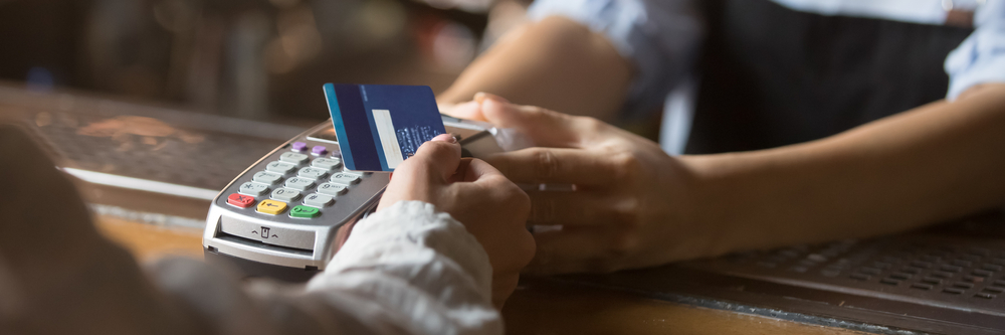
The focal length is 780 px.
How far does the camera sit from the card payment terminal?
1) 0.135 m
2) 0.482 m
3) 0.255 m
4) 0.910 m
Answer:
2
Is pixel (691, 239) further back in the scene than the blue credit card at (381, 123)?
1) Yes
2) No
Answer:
1
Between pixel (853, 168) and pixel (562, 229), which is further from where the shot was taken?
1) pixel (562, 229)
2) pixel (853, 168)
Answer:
2
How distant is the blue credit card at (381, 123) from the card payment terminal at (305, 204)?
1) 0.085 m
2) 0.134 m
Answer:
1
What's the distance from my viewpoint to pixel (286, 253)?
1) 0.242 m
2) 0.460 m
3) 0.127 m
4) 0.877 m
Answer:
2
